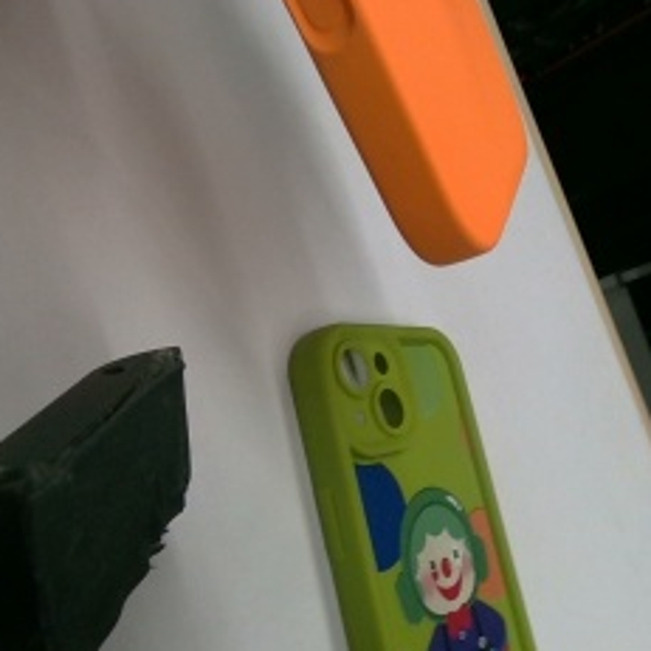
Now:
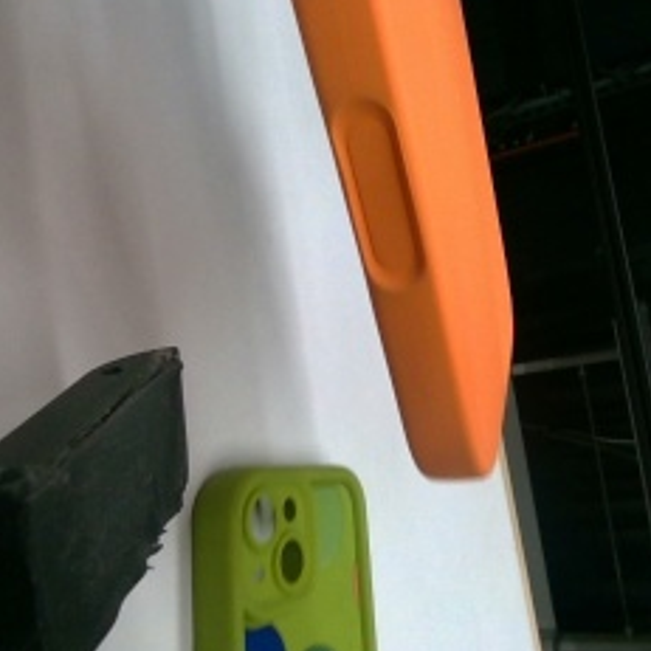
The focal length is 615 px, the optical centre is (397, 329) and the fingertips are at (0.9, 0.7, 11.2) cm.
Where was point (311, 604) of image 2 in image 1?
[419, 449]
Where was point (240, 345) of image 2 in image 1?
[291, 239]
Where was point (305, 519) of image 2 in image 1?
[399, 373]
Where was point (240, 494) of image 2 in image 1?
[328, 344]
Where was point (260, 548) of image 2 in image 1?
[356, 393]
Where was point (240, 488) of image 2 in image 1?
[327, 340]
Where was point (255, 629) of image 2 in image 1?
[364, 465]
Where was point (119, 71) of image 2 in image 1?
out of view
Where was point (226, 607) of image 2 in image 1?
[333, 443]
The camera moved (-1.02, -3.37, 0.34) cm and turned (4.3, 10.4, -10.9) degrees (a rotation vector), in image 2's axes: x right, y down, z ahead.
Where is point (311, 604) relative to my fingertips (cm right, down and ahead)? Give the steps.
In image 1: (419, 449)
Lens distortion: small
Without the rotation = (419, 449) rotated by (-4.3, -10.4, 10.9) degrees = (278, 491)
Parallax in y = 491 - 604 = -113 px
Pixels from centre = 491 - 329 = 162 px
Depth = (focal length × move down - pixels from centre × move ahead) / parallax = (615 × (-3.37) - 162 × 0.34) / (-113) = (-2072.55 - 55.08) / (-113) = -2127.63 / (-113) = 18.8 cm
Right of the camera = (x - centre x) × depth / focal length = (311 - 397) × 18.8 / 615 = -2.6 cm
Down from the camera = (y - centre y) × depth / focal length = (604 - 329) × 18.8 / 615 = 8.4 cm
Offset = (right, down, depth) - fingertips = (-2.6, 8.4, 18.8) - (0.9, 0.7, 11.2) = (-3.5, 7.7, 7.6) cm
Between the fingers? no
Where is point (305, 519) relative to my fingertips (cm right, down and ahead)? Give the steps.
In image 1: (399, 373)
Lens distortion: small
Without the rotation = (399, 373) rotated by (-4.3, -10.4, 10.9) degrees = (273, 410)
Parallax in y = 410 - 519 = -109 px
Pixels from centre = 410 - 329 = 81 px
Depth = (focal length × move down - pixels from centre × move ahead) / parallax = (615 × (-3.37) - 81 × 0.34) / (-109) = (-2072.55 - 27.54) / (-109) = -2100.09 / (-109) = 19.3 cm
Right of the camera = (x - centre x) × depth / focal length = (305 - 397) × 19.3 / 615 = -2.9 cm
Down from the camera = (y - centre y) × depth / focal length = (519 - 329) × 19.3 / 615 = 6.0 cm
Offset = (right, down, depth) - fingertips = (-2.9, 6.0, 19.3) - (0.9, 0.7, 11.2) = (-3.8, 5.3, 8.1) cm
Between the fingers? no
